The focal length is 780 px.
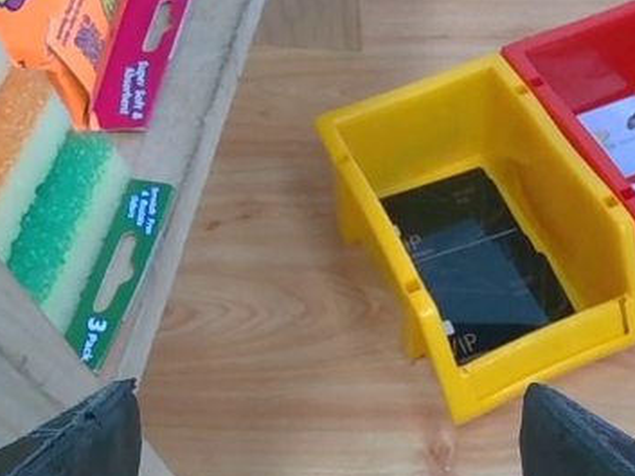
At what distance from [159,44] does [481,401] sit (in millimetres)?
230

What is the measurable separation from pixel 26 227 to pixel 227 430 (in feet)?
0.788

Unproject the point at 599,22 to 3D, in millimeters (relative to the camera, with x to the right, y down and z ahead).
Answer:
(167, -127, 467)

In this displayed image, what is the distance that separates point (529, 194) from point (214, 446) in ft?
0.768

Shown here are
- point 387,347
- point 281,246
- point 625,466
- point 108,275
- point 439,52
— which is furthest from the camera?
point 439,52

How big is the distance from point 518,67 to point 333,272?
0.526 feet

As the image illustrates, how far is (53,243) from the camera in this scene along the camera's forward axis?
214 millimetres

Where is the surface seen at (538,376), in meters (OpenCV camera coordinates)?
(0.114, 0.072, 0.393)

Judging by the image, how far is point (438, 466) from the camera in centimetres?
40.1

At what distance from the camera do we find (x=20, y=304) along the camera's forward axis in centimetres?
16.0

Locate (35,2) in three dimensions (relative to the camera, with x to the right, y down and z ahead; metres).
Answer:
(-0.084, -0.069, 0.238)

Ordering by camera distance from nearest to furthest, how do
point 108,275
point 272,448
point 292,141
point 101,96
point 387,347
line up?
point 108,275
point 101,96
point 272,448
point 387,347
point 292,141

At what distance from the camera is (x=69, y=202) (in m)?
0.221

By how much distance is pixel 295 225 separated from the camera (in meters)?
0.500

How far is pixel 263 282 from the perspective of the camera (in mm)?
477

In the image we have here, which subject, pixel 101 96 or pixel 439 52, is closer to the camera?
pixel 101 96

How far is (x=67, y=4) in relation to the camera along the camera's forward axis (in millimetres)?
240

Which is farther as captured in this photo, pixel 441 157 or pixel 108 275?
pixel 441 157

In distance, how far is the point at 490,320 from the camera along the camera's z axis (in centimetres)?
44.1

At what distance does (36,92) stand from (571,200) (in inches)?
11.66

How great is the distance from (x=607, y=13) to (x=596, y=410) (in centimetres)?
23.5

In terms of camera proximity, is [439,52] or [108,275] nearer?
[108,275]

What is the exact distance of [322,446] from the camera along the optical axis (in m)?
0.414
